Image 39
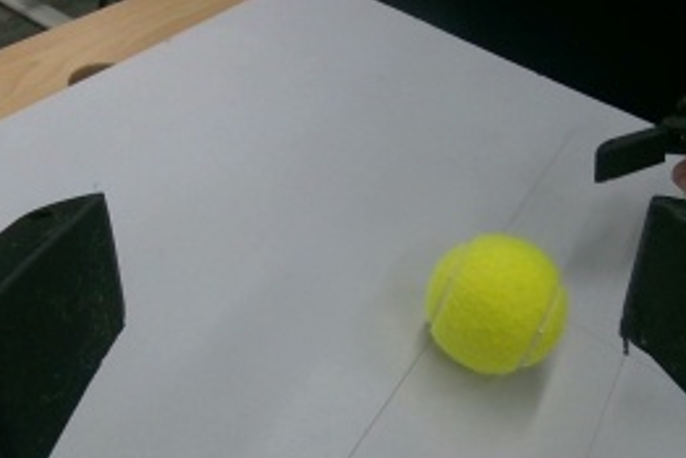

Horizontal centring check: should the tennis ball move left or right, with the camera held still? left
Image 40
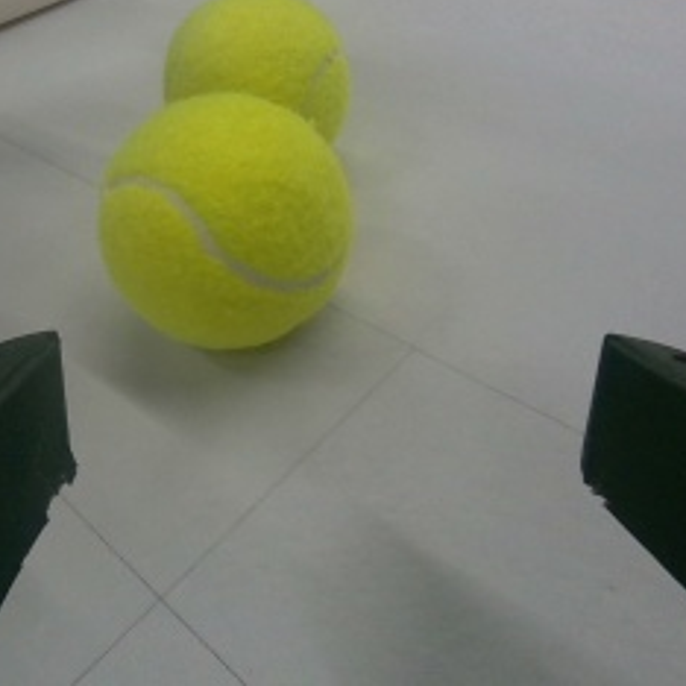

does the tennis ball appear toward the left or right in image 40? left
